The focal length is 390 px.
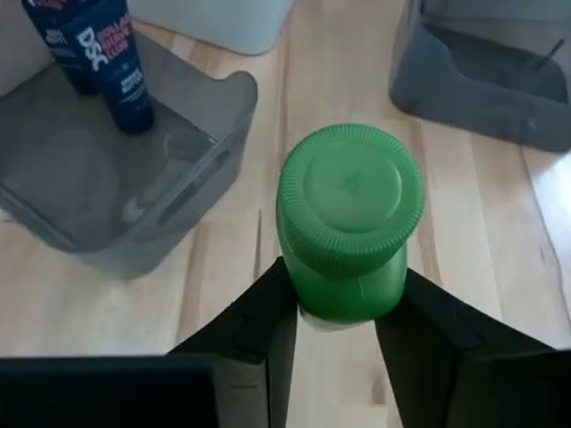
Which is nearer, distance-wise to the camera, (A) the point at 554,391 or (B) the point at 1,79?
(A) the point at 554,391

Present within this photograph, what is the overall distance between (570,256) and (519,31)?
236 mm

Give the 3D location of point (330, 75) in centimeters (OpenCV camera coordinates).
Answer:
(4.0, -12.4, 34.2)

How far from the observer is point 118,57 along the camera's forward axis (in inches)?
9.25

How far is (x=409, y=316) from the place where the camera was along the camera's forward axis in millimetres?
81

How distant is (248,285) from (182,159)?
4.16 inches

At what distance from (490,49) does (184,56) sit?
300 mm

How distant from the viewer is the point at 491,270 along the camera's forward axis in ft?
0.916

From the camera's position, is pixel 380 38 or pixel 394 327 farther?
pixel 380 38

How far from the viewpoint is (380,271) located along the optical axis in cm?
6.8

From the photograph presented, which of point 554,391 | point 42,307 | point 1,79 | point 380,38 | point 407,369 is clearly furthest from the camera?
point 380,38

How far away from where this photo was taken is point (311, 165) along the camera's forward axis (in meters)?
0.060

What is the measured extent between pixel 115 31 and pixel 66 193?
0.113 meters

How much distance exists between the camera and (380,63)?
0.355m

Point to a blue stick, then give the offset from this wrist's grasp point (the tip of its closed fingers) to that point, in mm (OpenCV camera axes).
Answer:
(114,65), offset (-118, -107, 127)

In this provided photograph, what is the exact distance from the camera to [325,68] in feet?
1.132

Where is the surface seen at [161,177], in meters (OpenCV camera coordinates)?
(-0.088, -0.026, 0.281)

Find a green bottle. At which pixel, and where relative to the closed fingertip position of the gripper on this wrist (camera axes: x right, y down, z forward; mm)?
(350, 226), offset (-7, -16, -52)

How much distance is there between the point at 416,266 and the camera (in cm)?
27.4
